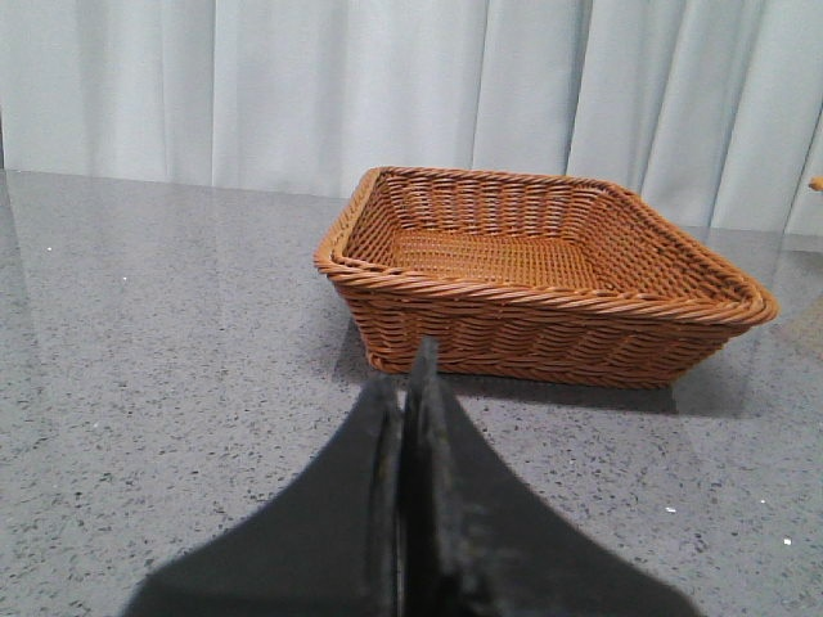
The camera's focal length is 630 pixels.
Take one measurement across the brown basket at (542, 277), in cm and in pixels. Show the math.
Real size ≈ 23.7 cm
Edges: (316, 264), (768, 292)
Size in the image = √((768 − 316)² + (292 − 264)²) = 453 px
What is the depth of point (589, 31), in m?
0.712
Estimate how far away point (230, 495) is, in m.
0.252
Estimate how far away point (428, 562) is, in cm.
6.9
